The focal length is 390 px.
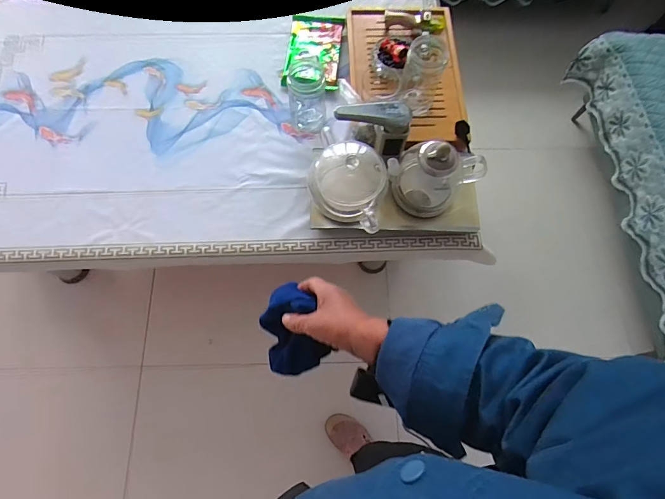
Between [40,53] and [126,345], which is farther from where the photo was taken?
[126,345]

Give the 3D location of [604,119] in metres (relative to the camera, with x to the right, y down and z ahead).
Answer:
(0.897, -0.427, 1.297)

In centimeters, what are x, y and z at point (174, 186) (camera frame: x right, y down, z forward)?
(-36.9, -14.7, 92.0)

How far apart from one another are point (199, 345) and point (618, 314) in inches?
55.69

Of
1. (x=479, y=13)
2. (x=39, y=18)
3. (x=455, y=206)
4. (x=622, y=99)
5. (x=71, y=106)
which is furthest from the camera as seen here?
(x=479, y=13)

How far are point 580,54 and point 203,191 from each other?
1.319m

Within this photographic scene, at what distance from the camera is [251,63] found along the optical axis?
1038mm

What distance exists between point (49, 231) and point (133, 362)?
53.5 centimetres

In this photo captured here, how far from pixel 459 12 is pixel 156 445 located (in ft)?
7.373

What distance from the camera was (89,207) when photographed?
908 millimetres

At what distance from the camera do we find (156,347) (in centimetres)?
126.0

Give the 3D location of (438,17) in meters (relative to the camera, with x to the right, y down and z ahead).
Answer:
(0.275, -0.605, 1.025)

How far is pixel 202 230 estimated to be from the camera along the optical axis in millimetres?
872

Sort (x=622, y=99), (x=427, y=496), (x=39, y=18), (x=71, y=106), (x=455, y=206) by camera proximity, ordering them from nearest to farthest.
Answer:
(x=427, y=496)
(x=455, y=206)
(x=71, y=106)
(x=39, y=18)
(x=622, y=99)

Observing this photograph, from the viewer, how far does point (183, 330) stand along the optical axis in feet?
4.209

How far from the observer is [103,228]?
88.5cm

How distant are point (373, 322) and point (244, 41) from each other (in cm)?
95.9

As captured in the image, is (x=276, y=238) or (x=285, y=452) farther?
(x=285, y=452)

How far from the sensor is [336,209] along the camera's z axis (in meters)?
0.813

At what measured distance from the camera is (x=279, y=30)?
109.2 centimetres

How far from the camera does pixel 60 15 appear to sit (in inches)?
43.05

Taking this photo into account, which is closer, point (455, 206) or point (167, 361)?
point (455, 206)

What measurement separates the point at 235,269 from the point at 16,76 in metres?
0.764
